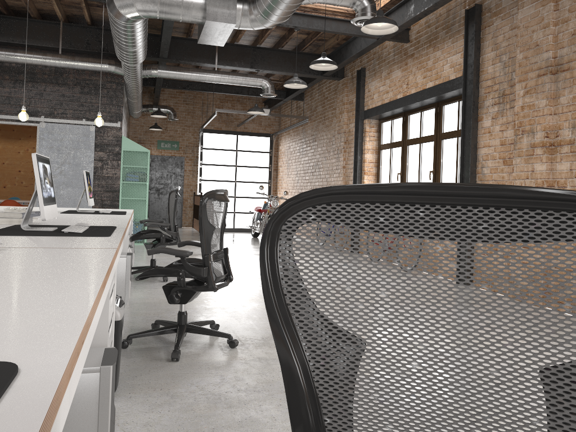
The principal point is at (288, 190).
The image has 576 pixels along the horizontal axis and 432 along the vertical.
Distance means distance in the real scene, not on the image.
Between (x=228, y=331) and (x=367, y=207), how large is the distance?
3.26 metres

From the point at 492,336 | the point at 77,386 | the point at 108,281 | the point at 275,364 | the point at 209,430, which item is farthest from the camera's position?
the point at 275,364

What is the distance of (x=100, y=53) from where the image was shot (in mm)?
9215

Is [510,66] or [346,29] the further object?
[346,29]

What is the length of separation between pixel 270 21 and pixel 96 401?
4.74m

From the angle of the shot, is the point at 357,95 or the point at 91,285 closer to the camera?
the point at 91,285

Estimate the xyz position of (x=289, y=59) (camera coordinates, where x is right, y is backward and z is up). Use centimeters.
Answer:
(4, -1024, 269)

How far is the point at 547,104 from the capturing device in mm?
5135

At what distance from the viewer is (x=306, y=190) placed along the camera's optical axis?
12710mm

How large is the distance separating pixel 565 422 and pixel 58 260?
5.97 ft

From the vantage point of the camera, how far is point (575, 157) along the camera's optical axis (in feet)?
15.9

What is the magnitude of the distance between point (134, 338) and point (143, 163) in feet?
22.6

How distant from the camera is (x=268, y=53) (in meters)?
10.1

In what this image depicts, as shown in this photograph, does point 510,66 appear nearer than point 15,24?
Yes

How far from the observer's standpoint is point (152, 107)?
13.4 metres

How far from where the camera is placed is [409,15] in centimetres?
708

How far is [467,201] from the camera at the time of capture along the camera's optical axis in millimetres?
738

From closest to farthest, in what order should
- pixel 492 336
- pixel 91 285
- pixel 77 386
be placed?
pixel 492 336 < pixel 91 285 < pixel 77 386

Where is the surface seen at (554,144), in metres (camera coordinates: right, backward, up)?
(2.72, -5.08, 0.47)

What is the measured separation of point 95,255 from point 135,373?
1.07 metres

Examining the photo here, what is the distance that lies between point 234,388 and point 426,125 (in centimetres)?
616

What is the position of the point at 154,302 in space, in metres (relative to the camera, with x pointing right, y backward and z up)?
(-1.26, -4.72, -1.06)

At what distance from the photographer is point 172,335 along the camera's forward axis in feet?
12.0
